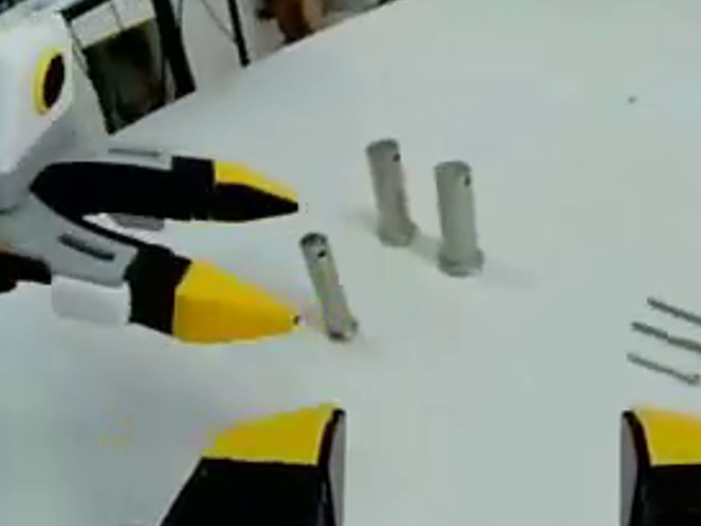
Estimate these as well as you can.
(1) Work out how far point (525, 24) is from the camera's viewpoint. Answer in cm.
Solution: 64.4 cm
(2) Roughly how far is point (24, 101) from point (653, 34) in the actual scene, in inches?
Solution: 26.3 in
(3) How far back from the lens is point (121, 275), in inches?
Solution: 7.0 in
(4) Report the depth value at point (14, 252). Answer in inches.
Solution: 7.0 in
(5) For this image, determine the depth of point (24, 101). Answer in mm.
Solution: 172 mm
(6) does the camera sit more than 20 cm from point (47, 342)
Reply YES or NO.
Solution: YES
